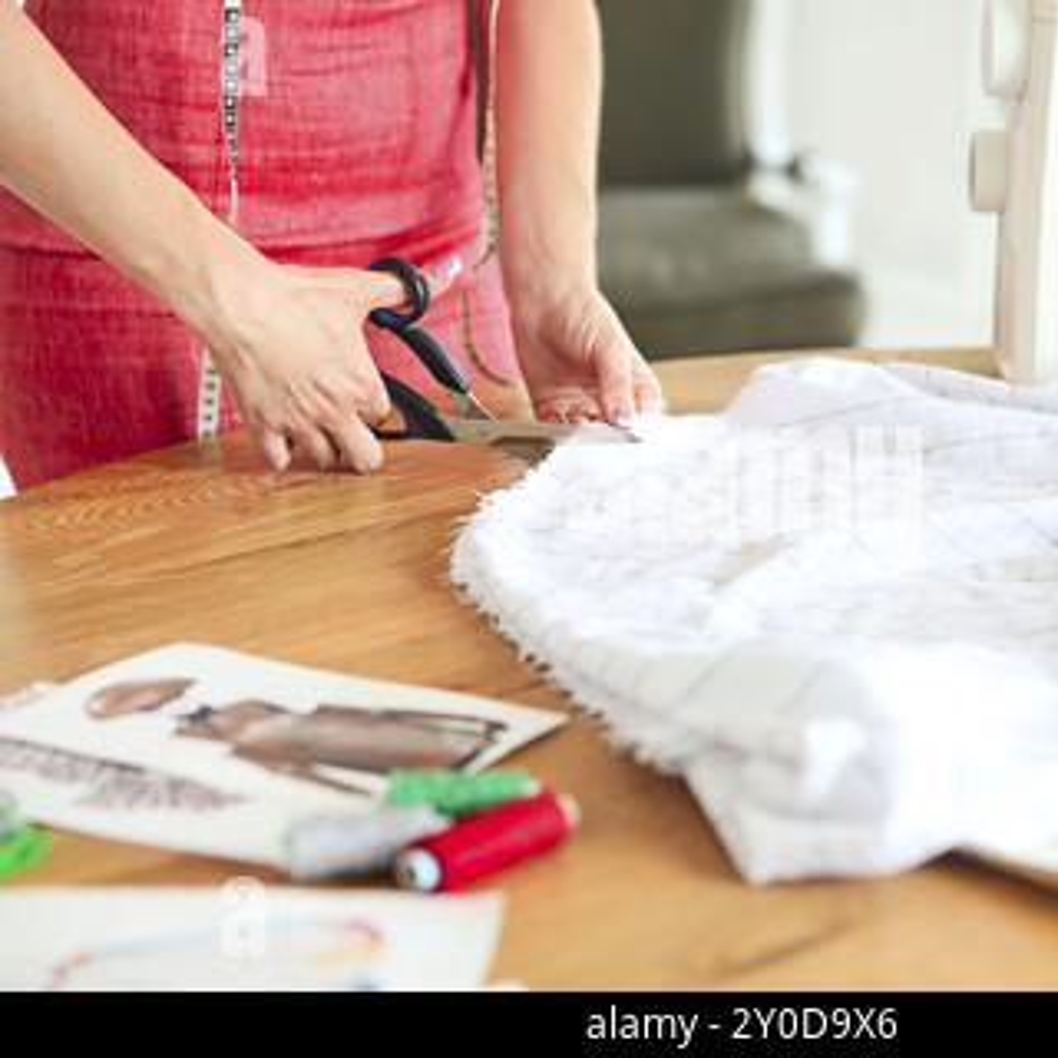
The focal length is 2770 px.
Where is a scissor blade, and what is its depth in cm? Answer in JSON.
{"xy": [537, 431], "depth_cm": 145.1}
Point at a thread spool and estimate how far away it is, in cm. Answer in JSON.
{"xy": [487, 844], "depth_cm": 100.2}
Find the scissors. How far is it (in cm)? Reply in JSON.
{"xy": [454, 381], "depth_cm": 150.3}
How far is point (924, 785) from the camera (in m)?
1.000
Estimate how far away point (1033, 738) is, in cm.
104.0
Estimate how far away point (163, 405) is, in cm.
156.1
